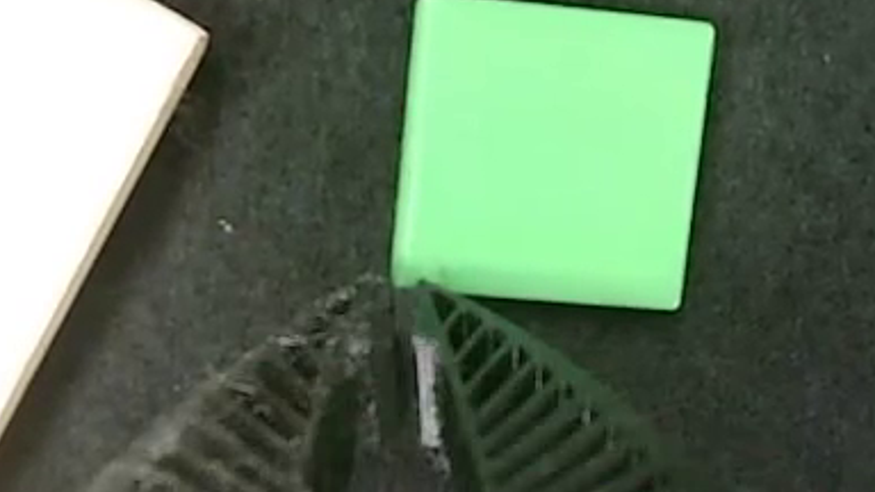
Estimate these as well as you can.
Operator: how wide the green square at (x=561, y=149) is? Reply in plain English.
Robot: The span of the green square at (x=561, y=149) from edge to edge is 3.7 cm.
Operator: How far from the camera would you say the green square at (x=561, y=149) is? Reply in plain English.
Robot: The camera is separated from the green square at (x=561, y=149) by 12.6 cm.
